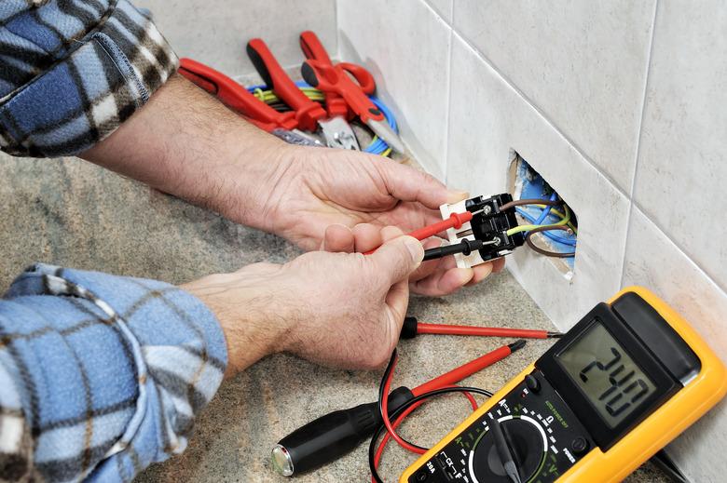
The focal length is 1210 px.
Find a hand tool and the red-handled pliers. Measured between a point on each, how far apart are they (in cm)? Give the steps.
Hand tool: pixel (360, 421), depth ≈ 83.7 cm
Red-handled pliers: pixel (244, 102), depth ≈ 111.7 cm
Offset in the image plane ≈ 27.4 cm
Depth offset = 111.7 - 83.7 = 28.0 cm
Distance = √(offset in the image plane² + depth offset²) = √(27.4² + 28.0²) = 39.2 cm
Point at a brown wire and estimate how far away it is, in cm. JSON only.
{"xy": [530, 203], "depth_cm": 87.5}
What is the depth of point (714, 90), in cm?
69.3
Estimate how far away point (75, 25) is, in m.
0.883
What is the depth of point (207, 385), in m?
0.758
